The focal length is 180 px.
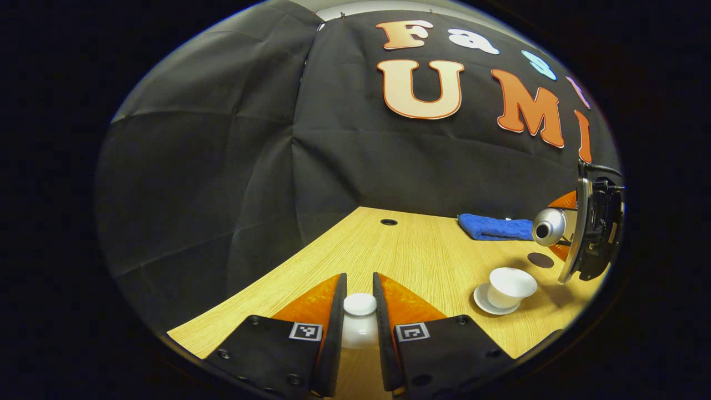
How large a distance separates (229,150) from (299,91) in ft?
1.393

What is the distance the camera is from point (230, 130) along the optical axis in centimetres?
35.4

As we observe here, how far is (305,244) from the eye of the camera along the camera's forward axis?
80.5cm

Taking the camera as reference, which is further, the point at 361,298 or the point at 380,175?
the point at 380,175

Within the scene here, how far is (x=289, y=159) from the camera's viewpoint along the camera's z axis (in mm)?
629

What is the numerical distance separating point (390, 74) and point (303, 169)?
556mm

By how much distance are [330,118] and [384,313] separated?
0.703 m

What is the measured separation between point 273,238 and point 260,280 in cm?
40.0

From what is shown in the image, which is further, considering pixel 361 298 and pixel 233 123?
pixel 233 123

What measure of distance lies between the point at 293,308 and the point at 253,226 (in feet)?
1.659

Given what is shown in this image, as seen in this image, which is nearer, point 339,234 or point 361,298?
point 361,298

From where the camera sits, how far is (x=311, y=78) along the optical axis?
0.546 m

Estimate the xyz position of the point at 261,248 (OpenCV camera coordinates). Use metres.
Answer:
(-0.324, 0.172, 0.537)

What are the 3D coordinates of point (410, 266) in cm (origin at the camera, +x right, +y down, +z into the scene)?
(10.8, 13.7, 31.8)

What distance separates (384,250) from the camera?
38.8cm

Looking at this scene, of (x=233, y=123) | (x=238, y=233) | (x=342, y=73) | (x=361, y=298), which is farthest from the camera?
(x=342, y=73)

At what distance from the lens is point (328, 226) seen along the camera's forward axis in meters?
0.766

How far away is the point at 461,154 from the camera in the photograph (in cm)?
53.3

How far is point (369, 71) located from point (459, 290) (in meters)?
0.816

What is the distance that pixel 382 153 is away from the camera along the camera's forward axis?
24.56 inches

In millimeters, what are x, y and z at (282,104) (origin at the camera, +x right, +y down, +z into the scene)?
(-264, -410, 508)

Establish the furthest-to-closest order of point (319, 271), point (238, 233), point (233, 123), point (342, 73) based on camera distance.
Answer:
point (342, 73), point (238, 233), point (233, 123), point (319, 271)

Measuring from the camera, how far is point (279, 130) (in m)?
0.539
